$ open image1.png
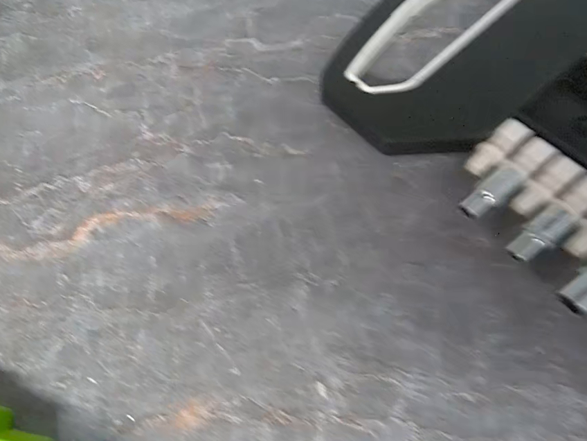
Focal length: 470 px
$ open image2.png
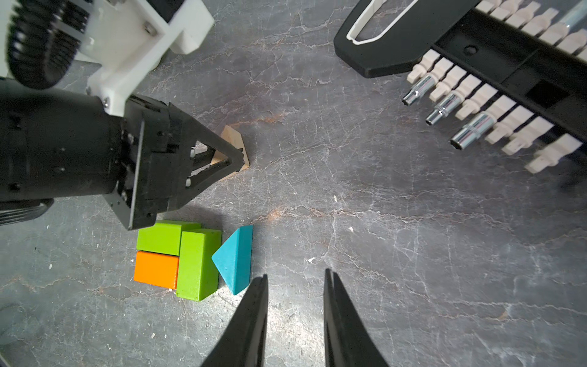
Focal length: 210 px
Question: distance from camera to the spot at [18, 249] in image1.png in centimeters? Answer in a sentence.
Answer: That's 24.9 cm.

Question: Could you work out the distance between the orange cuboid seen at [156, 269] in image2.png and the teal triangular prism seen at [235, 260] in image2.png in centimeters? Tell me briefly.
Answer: Around 9.8 cm, point to point.

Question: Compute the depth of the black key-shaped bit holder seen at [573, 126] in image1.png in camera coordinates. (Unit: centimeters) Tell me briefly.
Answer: Maybe 25.6 cm.

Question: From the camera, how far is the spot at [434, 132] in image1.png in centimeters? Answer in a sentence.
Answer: That's 25.2 cm.

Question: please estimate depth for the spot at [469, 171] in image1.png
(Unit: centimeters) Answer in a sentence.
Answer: The camera is 26.9 cm from the spot at [469, 171] in image1.png.

